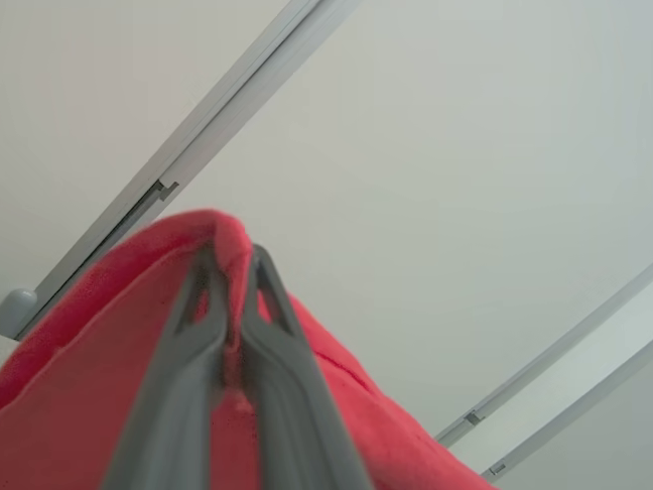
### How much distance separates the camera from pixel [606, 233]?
113.7 centimetres

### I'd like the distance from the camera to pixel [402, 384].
114.3 centimetres

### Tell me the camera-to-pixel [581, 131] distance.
94.1 centimetres

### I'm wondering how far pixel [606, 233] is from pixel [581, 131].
29.5 centimetres

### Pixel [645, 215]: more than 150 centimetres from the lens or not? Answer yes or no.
no

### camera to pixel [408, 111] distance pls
76.9 centimetres

